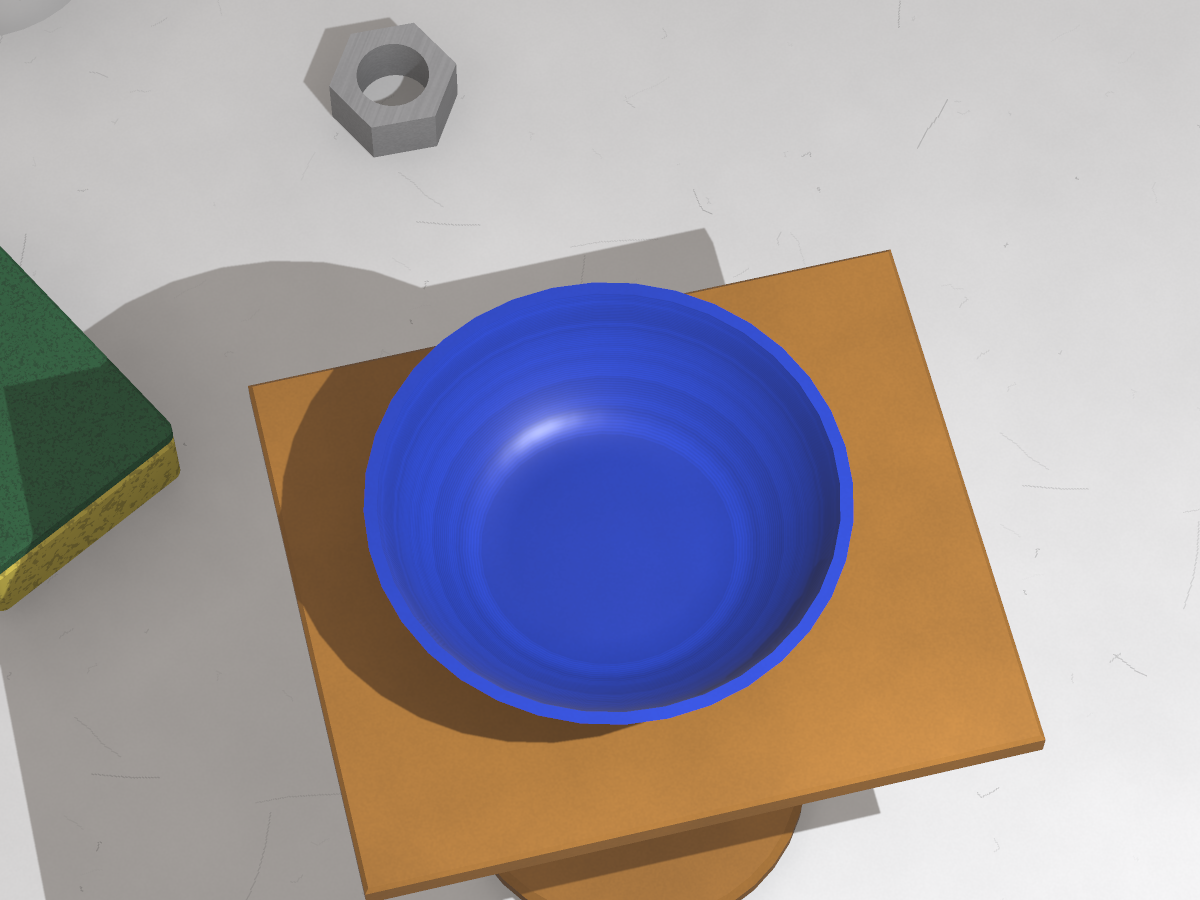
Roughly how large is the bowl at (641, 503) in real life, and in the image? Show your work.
True size ≈ 11.2 cm
Opposite edges: (364, 497), (852, 509)
Apparent size = √((852 − 364)² + (509 − 497)²) = 488 px
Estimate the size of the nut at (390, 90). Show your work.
True size ≈ 3.6 cm
Opposite edges: (331, 101), (456, 78)
Apparent size = √((456 − 331)² + (101 − 78)²) = 127 px
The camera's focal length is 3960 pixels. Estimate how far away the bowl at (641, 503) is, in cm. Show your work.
Depth = focal length × true size / apparent size = 3960 × 11.2 / 488 = 90.9 cm
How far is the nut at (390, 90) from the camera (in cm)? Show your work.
Depth = focal length × true size / apparent size = 3960 × 3.6 / 127 = 112.3 cm
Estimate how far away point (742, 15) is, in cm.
116.3
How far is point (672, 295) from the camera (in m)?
0.929
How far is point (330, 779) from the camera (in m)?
1.056
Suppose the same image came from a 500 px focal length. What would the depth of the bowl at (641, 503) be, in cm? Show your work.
Depth = focal length × true size / apparent size = 500 × 11.2 / 488 = 11.5 cm
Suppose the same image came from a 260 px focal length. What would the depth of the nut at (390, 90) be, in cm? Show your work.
Depth = focal length × true size / apparent size = 260 × 3.6 / 127 = 7.4 cm
